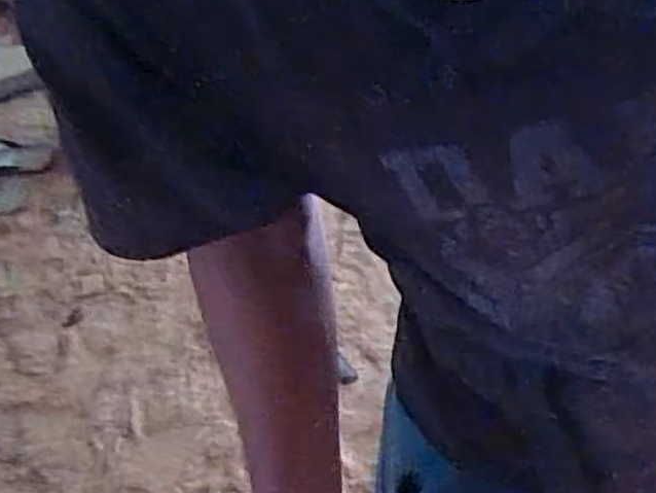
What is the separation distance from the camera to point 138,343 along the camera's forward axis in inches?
56.98

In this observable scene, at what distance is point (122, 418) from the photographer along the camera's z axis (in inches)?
54.33

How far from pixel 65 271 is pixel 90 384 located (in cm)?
24.7

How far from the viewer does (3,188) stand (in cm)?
159.7

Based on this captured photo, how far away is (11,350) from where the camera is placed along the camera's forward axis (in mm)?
1467

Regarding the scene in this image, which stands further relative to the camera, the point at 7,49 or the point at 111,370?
the point at 7,49

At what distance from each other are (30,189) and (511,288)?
144.7 cm

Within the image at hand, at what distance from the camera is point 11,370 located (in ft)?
4.753

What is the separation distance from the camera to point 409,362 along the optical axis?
550 mm

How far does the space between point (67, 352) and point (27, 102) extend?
565mm

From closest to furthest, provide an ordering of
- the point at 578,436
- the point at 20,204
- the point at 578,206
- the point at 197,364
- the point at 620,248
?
the point at 578,206
the point at 620,248
the point at 578,436
the point at 197,364
the point at 20,204

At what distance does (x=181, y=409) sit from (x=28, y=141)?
677mm

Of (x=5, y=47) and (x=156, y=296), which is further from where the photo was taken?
(x=5, y=47)

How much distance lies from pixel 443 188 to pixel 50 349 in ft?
4.307

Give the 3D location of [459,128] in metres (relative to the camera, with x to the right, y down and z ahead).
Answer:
(0.045, -0.040, 0.268)

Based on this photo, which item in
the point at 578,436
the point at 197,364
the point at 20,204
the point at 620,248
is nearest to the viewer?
the point at 620,248

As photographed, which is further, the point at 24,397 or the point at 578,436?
the point at 24,397

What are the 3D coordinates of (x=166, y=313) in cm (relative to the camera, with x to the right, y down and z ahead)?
(-30.4, 12.6, 146.2)

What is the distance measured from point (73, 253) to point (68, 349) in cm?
19.7

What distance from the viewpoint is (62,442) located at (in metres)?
1.385

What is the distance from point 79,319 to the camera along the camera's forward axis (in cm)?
149.2

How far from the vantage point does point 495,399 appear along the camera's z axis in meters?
0.475

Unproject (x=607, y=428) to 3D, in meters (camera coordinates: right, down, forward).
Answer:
(0.163, 0.106, 0.453)
